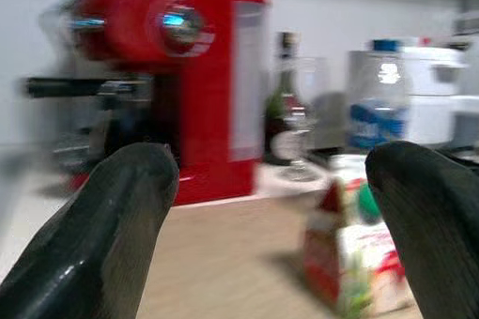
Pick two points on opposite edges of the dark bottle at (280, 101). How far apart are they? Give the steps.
Actual size ≈ 23.5 cm
Edges: (278, 164), (284, 32)
Apparent size = √((284 - 278)² + (164 - 32)²) = 132 px
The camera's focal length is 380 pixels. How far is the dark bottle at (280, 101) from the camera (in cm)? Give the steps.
Distance = focal length · actual size / apparent size = 380 · 23.5 / 132 = 67.7 cm
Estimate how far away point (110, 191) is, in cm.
6.8
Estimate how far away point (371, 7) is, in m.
0.853
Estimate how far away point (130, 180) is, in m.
0.072
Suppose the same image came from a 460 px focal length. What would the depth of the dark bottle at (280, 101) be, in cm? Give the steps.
Distance = focal length · actual size / apparent size = 460 · 23.5 / 132 = 81.9 cm
